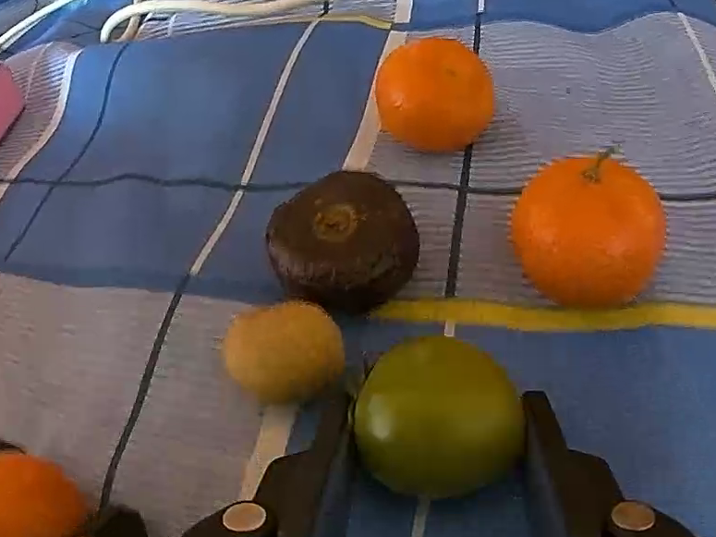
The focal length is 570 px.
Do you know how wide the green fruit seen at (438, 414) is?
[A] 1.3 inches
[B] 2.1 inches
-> [A] 1.3 inches
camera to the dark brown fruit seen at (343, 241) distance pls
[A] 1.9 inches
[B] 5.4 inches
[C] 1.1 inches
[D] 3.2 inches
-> [B] 5.4 inches
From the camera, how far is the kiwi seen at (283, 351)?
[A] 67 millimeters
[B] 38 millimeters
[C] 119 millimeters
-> [C] 119 millimeters
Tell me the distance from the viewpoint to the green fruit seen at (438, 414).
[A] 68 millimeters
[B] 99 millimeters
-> [B] 99 millimeters
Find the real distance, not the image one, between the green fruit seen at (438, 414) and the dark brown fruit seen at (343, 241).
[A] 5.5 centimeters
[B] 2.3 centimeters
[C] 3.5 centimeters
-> [A] 5.5 centimeters
